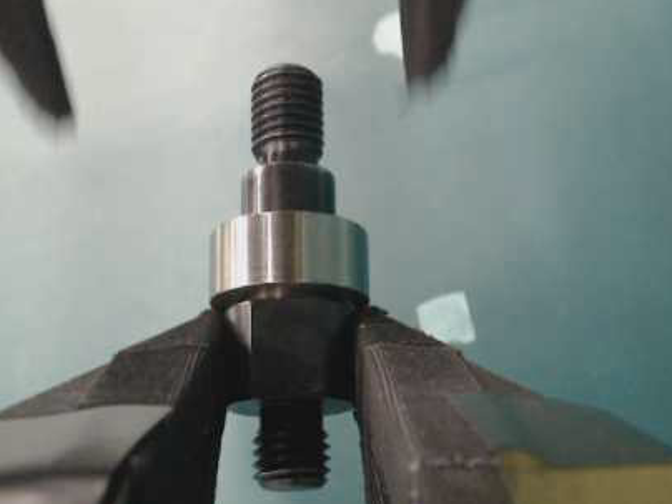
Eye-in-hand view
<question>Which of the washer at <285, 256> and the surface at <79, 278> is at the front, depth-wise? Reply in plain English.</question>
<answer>That's the washer at <285, 256>.</answer>
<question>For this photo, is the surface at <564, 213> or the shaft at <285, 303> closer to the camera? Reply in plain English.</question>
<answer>Looks like the shaft at <285, 303>.</answer>
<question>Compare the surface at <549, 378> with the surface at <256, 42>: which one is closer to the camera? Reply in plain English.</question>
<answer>It's the surface at <549, 378>.</answer>
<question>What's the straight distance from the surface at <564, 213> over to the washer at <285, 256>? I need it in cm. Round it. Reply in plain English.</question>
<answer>About 10 centimetres.</answer>
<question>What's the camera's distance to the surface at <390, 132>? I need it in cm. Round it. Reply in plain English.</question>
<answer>It's 25 centimetres away.</answer>
